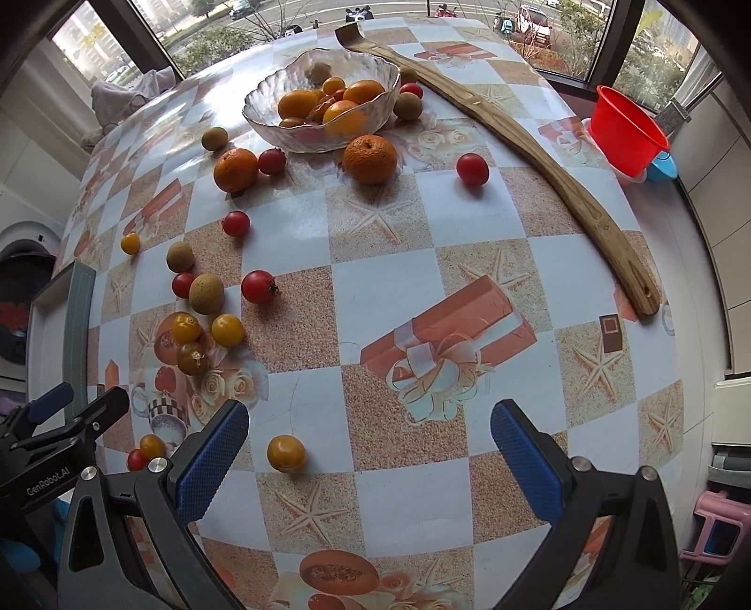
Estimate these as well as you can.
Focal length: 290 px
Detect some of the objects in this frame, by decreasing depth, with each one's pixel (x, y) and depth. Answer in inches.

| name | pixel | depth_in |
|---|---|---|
| brown round fruit | [214, 138] | 8.3 |
| yellow cherry tomato | [130, 244] | 8.0 |
| red cherry tomato | [414, 88] | 7.5 |
| red cherry tomato | [272, 162] | 7.5 |
| clear glass bowl | [259, 109] | 7.4 |
| brown round fruit | [408, 106] | 7.3 |
| red cherry tomato | [236, 223] | 7.2 |
| brown round fruit | [180, 257] | 7.1 |
| red cherry tomato | [181, 283] | 7.0 |
| yellow cherry tomato | [186, 328] | 6.6 |
| red cherry tomato | [258, 287] | 6.5 |
| red cherry tomato | [473, 170] | 6.5 |
| brown round fruit | [206, 296] | 6.5 |
| yellow cherry tomato | [227, 331] | 6.4 |
| brown round fruit | [192, 360] | 6.4 |

